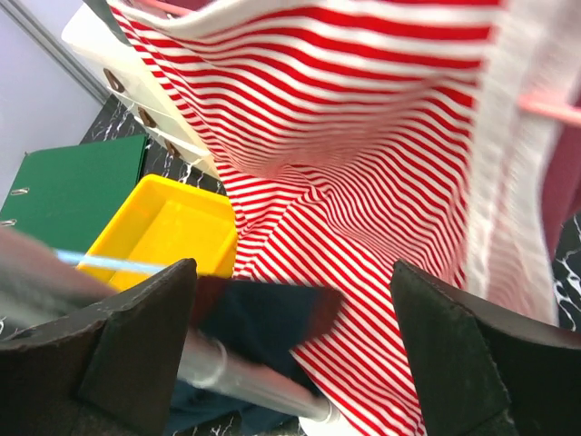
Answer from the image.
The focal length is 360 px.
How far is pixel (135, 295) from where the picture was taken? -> About 10.3 centimetres
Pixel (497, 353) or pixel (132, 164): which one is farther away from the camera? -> Pixel (132, 164)
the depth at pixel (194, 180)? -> About 66.2 centimetres
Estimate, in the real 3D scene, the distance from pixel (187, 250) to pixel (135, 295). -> About 48.9 centimetres
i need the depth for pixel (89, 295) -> About 11.6 centimetres
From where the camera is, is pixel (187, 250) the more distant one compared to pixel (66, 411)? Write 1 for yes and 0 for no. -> 1
